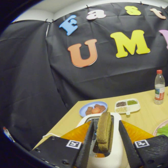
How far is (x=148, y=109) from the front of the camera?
1.111ft

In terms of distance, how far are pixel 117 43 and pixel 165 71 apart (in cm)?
61.5

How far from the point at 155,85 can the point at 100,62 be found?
0.55m

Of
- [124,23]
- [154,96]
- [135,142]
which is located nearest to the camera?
[135,142]

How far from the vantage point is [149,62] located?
582mm

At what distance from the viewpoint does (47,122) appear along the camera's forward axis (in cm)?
69.9

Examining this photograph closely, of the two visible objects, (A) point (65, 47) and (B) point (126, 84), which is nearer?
(B) point (126, 84)

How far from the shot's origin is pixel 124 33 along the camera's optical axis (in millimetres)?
601

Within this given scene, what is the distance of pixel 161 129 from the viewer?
140 millimetres

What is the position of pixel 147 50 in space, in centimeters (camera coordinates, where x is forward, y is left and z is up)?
(55.6, -58.8, 39.7)

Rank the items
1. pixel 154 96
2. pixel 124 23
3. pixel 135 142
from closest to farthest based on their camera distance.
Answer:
pixel 135 142
pixel 154 96
pixel 124 23

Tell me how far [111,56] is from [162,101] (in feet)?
2.05

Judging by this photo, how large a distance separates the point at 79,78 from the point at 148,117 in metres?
0.73

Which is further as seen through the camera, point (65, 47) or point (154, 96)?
point (65, 47)

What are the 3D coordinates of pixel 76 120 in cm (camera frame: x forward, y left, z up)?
(50.8, 6.7, -27.5)

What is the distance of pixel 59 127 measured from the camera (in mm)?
469

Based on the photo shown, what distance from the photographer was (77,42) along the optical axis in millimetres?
785

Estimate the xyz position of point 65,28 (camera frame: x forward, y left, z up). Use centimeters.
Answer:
(78.3, 30.6, 76.7)

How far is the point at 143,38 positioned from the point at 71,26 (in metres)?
0.84

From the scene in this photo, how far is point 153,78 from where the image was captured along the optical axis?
59.6 centimetres

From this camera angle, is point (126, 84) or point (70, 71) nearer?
point (126, 84)

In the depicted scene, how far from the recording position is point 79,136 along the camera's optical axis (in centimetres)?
8.4

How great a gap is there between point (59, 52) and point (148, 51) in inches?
36.81
